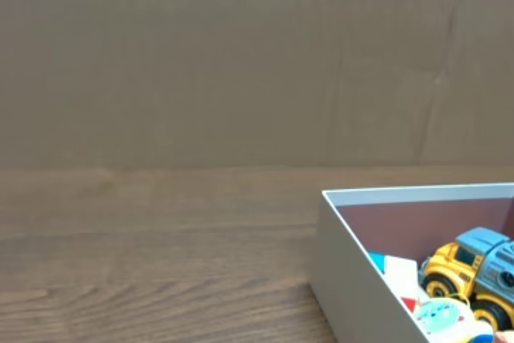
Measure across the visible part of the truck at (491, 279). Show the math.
Real size ≈ 6.4 cm
Opposite edges: (474, 314), (512, 240)
Apparent size = sqrt((512 - 474)^2 + (314 - 240)^2) = 83 px
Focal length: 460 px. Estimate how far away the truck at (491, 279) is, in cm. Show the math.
Distance from the camera = focal length * real size / apparent size = 460 * 6.4 / 83 = 35.5 cm
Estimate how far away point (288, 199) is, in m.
0.547
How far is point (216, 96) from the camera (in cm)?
56.5
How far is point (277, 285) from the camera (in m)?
0.401
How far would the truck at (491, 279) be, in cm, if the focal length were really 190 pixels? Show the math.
Distance from the camera = focal length * real size / apparent size = 190 * 6.4 / 83 = 14.7 cm
